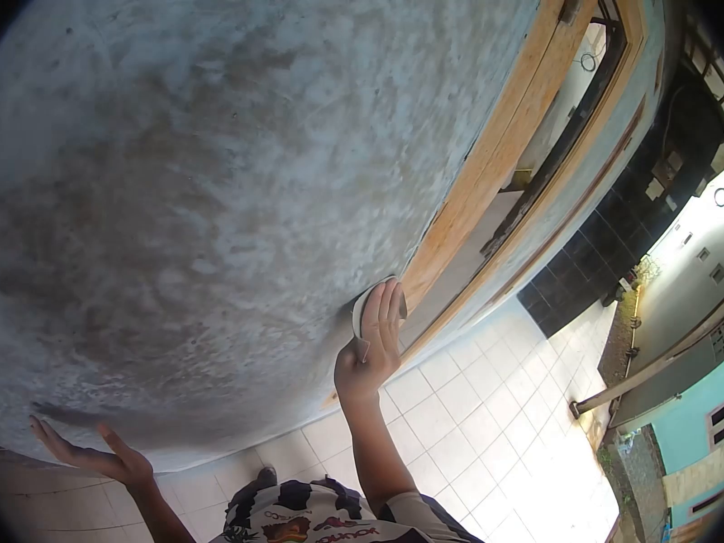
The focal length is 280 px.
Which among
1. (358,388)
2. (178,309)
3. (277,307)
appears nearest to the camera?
(178,309)

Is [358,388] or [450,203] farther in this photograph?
[358,388]

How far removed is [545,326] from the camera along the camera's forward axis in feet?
8.025

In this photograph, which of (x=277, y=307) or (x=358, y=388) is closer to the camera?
(x=277, y=307)

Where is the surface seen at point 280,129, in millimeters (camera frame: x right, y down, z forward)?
(-40, -69, 119)

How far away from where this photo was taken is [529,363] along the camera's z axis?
213.2 cm

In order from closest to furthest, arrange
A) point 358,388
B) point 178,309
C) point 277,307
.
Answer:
point 178,309 → point 277,307 → point 358,388

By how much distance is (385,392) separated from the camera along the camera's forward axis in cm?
172.2

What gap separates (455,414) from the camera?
1669 millimetres

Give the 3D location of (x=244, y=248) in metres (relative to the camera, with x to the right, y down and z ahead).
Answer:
(-0.076, -0.015, 0.170)

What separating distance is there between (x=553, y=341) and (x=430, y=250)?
2.917 m

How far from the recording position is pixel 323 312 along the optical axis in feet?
1.012

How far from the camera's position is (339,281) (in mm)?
274

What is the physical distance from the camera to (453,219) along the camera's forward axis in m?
0.309

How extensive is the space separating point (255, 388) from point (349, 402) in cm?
17.1

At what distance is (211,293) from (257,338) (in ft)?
0.357

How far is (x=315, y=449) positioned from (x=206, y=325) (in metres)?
1.507

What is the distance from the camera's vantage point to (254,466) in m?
1.191

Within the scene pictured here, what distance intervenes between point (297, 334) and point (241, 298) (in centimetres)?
12.9

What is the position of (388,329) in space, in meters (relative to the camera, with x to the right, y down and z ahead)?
(0.033, 0.072, 0.340)

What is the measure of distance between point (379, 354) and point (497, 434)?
1965 mm

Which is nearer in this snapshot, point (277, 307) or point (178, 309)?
point (178, 309)

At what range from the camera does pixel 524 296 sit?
8.237ft
